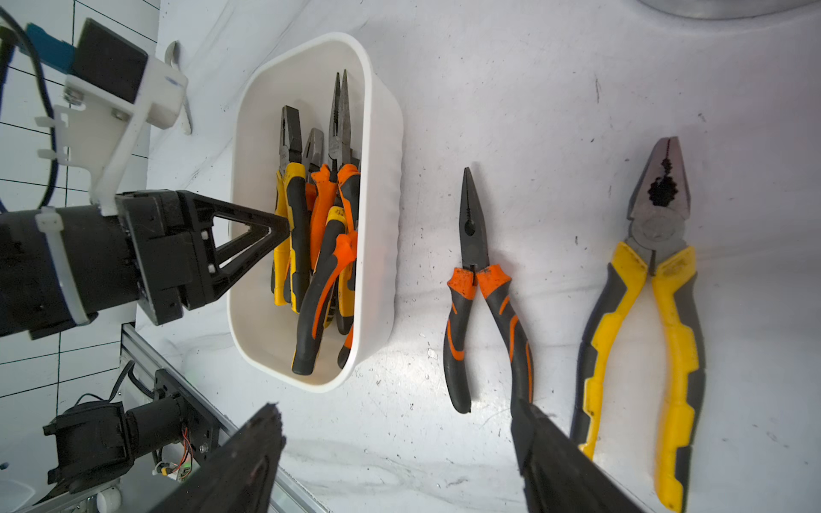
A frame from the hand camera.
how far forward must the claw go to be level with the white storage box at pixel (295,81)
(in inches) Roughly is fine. 9 inches
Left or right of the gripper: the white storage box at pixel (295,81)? left
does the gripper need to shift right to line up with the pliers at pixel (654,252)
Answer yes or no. yes
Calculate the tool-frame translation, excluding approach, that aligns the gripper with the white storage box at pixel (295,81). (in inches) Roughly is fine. 4 inches left, 4 inches up
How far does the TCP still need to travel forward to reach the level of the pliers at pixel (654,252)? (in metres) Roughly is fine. 0.07 metres
